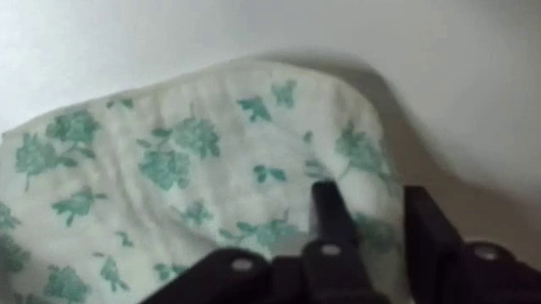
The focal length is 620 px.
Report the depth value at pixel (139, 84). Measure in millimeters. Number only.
183

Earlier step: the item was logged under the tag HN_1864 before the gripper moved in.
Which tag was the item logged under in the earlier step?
HN_1864

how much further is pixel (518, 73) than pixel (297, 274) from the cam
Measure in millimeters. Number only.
53

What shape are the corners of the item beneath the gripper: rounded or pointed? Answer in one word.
Rounded

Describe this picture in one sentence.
A black gripper reaches over a white cloth printed with green flowers, lying on a pale surface.

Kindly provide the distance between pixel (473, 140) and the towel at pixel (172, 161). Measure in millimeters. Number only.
88

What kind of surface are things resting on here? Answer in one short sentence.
They are resting on a plain, pale surface.

